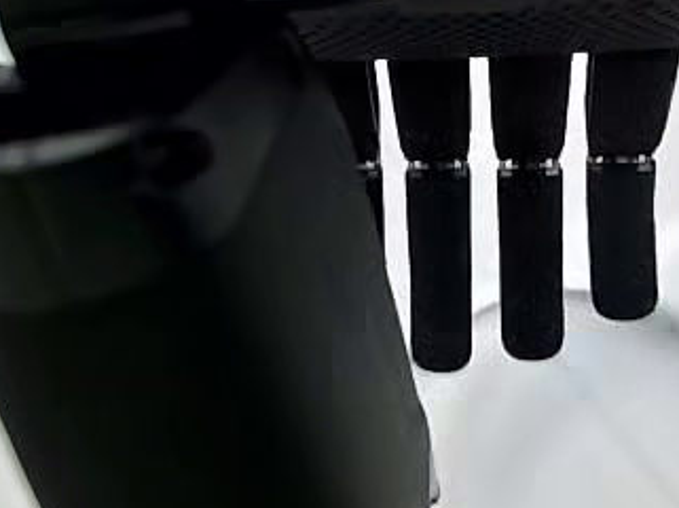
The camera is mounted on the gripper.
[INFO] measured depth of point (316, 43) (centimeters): 6.9
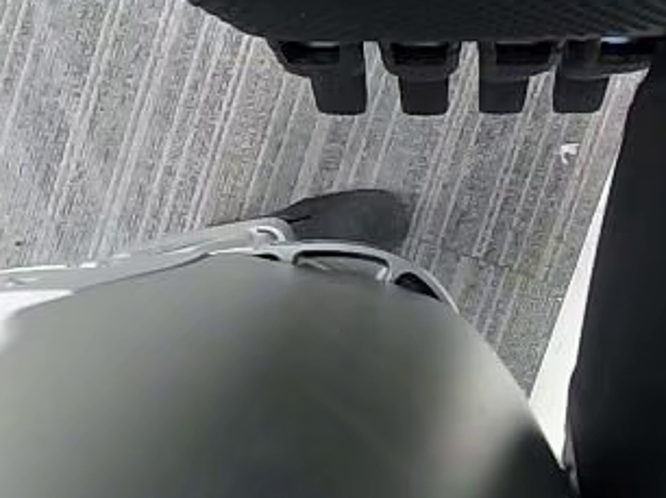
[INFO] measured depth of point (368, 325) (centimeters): 9.4
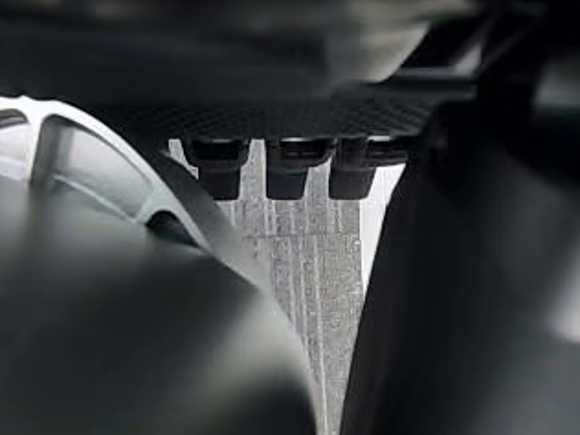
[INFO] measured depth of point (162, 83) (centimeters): 6.6
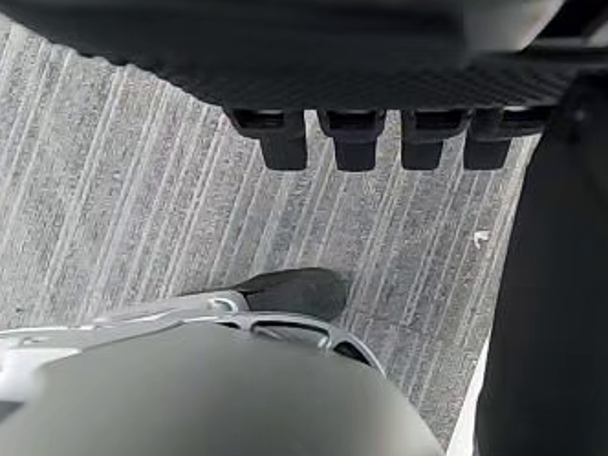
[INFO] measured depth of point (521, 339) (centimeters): 6.1
